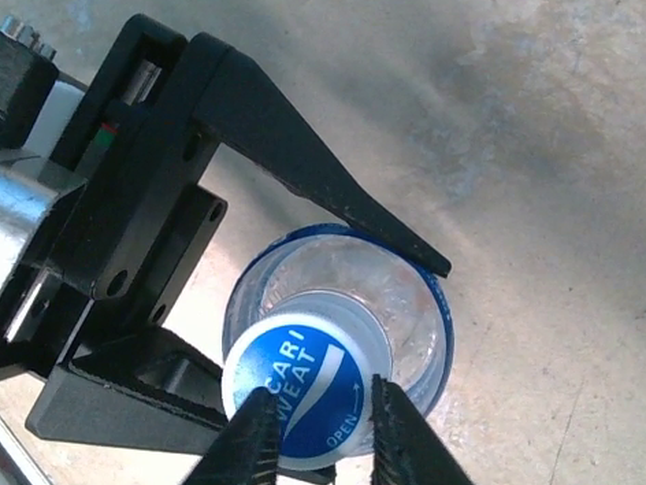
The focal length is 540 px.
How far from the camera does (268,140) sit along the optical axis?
0.135 meters

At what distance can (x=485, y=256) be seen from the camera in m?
0.253

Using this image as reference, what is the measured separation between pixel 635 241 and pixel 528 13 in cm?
11.9

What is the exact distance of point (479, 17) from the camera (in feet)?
0.850

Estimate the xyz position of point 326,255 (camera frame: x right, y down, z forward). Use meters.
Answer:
(0.001, 0.003, 0.144)

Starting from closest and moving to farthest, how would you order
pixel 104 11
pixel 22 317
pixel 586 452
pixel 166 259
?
pixel 22 317 < pixel 166 259 < pixel 586 452 < pixel 104 11

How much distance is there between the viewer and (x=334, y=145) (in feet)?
0.870

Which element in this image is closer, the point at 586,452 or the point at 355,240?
the point at 355,240

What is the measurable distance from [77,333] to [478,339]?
0.571ft

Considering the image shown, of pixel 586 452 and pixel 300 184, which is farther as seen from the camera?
pixel 586 452

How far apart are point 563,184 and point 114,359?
206 millimetres

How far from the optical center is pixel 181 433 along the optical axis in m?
0.145

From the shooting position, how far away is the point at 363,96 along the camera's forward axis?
0.869 feet

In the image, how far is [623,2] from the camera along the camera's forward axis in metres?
0.250

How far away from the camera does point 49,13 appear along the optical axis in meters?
0.291

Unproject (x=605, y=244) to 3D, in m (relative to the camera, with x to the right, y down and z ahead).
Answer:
(0.129, 0.001, 0.246)

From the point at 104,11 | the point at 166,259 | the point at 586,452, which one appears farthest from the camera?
the point at 104,11

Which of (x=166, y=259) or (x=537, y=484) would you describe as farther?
(x=537, y=484)

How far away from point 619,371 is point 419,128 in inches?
5.67

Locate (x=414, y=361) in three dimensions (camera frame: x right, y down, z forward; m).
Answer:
(0.024, 0.031, 0.141)

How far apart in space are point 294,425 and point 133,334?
0.096 metres

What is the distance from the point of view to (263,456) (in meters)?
0.081
